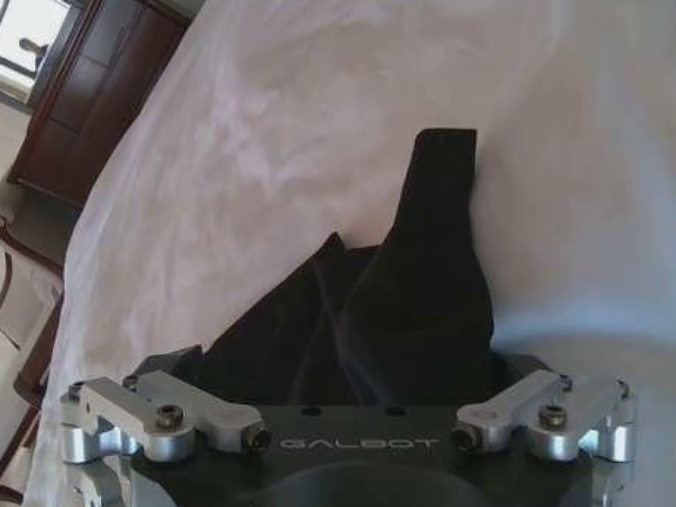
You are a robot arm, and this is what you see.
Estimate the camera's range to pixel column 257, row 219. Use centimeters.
approximately 49.7 cm
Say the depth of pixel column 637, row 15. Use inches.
approximately 9.8 in
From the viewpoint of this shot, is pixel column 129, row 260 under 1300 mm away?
yes
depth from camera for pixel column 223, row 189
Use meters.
approximately 0.586 m
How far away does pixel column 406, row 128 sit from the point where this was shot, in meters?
approximately 0.372 m
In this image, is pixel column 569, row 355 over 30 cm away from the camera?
no
